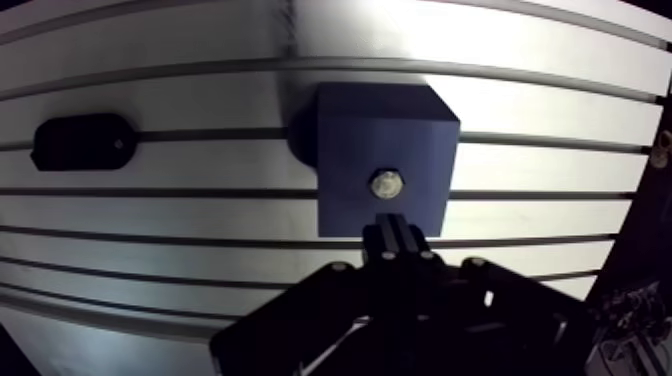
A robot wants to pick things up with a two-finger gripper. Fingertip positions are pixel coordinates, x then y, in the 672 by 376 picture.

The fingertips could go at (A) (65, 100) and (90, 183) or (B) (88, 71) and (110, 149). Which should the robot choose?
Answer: A

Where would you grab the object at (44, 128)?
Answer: [[74, 107], [90, 175]]

